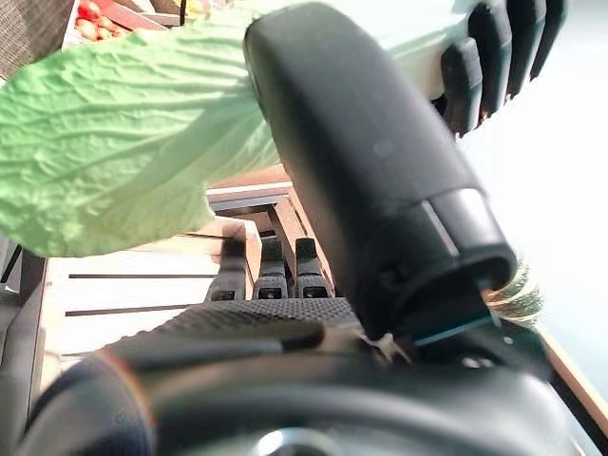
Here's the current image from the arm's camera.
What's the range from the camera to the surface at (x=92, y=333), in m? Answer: 0.408 meters
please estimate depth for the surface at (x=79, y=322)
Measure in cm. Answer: 40.9 centimeters
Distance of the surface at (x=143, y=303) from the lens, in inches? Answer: 18.9 inches
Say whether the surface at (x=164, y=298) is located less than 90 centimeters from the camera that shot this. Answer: yep
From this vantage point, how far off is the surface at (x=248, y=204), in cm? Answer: 62.2 centimeters
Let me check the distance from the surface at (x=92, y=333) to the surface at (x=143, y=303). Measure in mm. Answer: 84 millimeters
